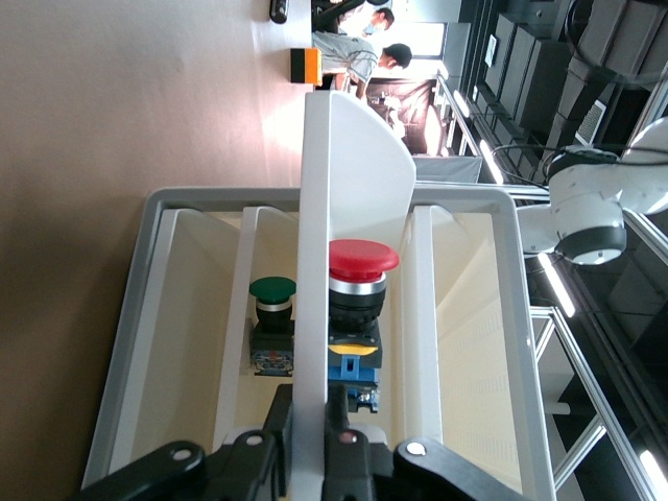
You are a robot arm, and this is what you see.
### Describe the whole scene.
A black gripper reaches over a light-coloured, divided bin that holds a push button with a green cap and another with a red cap. The bin is on a brown surface, and the view is turned sideways. People, a white robot arm, metal framing and bright strip lights are visible in the background.

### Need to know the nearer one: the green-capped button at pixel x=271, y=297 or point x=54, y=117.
point x=54, y=117

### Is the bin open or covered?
The bin is open at the top, with no lid over it.

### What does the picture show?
It shows a sideways view from a gripper over a divided bin holding a red-capped and a green-capped push button, with people and a white robot arm in the background.

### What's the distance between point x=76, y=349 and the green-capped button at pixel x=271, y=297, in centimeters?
13.1

